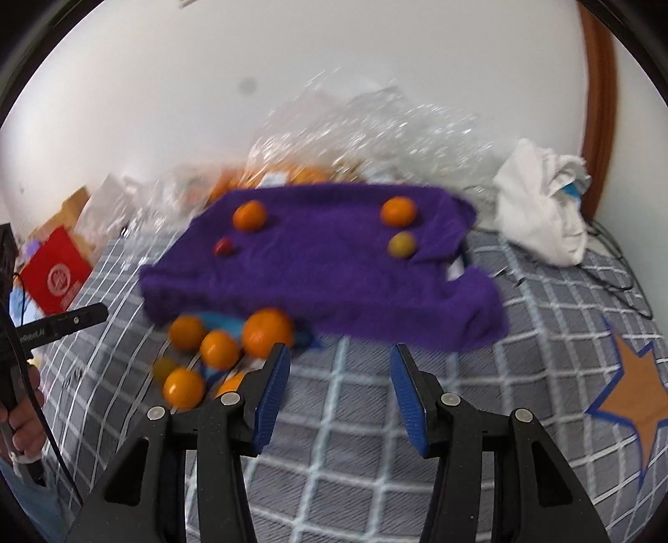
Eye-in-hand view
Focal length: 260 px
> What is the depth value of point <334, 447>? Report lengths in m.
0.140 m
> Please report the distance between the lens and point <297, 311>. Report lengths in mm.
197 mm
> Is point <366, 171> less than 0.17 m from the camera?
no
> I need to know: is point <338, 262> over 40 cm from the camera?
no
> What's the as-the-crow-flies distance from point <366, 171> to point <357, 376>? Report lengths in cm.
29.3 cm
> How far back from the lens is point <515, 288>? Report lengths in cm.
20.8 cm
